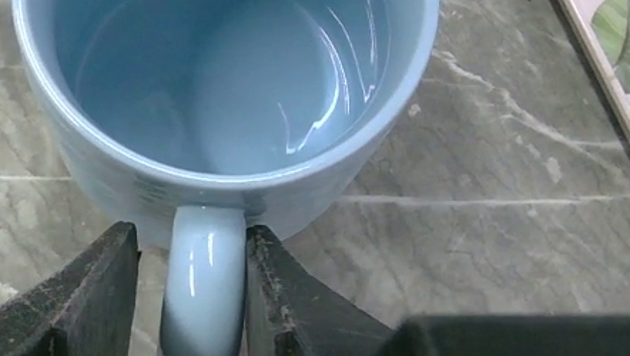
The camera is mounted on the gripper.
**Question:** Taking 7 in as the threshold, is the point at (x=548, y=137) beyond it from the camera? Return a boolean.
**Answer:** true

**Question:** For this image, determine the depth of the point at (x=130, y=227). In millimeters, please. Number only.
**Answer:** 137

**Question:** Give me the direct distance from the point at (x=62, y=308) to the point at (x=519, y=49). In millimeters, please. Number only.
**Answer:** 207

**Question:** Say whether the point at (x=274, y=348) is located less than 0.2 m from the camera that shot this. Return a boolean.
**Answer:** true

